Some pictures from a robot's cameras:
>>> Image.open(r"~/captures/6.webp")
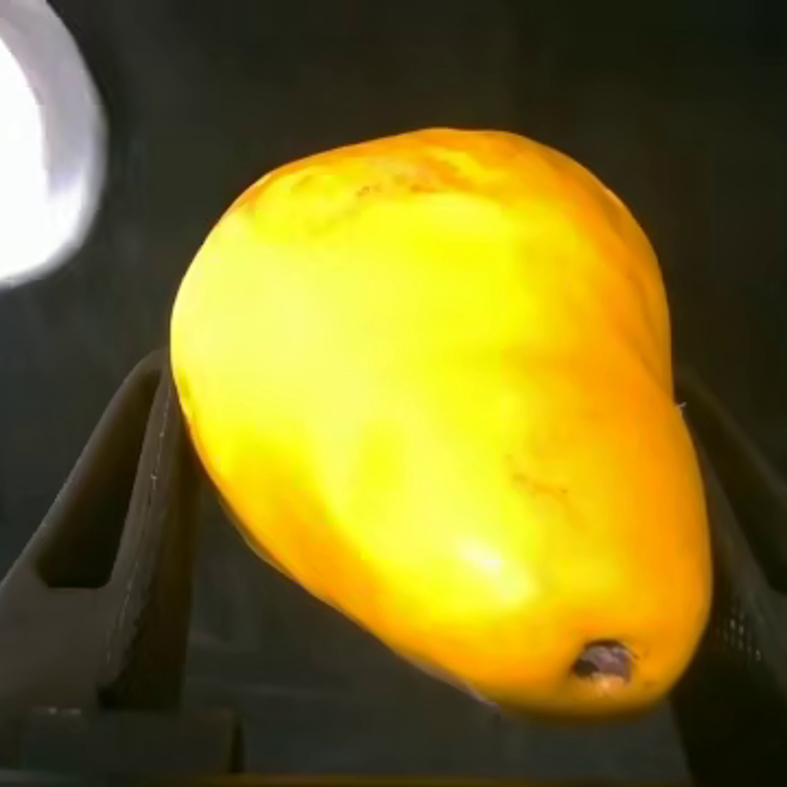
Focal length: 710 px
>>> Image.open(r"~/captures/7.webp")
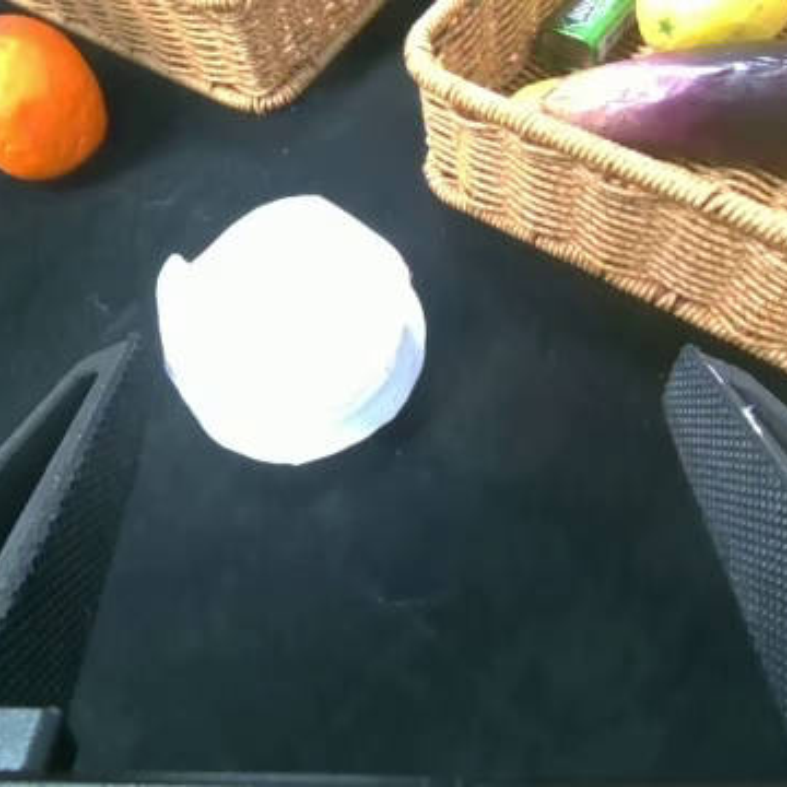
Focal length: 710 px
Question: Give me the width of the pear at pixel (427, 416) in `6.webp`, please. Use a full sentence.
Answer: The width across the pear at pixel (427, 416) in `6.webp` works out to 56 mm.

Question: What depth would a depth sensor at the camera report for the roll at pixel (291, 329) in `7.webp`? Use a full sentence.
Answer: From where the picture was taken, the roll at pixel (291, 329) in `7.webp` is about 269 mm away.

